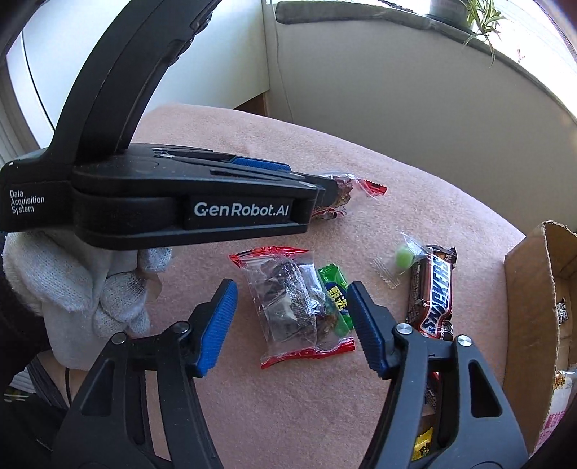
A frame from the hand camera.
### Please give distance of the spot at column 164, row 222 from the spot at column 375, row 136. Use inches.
25.5 inches

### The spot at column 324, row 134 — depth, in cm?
It's roughly 24.5 centimeters from the lens.

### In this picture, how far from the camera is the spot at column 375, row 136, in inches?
22.5 inches from the camera.

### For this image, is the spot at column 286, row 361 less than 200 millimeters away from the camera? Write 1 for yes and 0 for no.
1

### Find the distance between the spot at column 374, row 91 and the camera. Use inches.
Somewhere near 18.6 inches.

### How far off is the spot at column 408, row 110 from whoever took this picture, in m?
Its depth is about 0.455 meters.

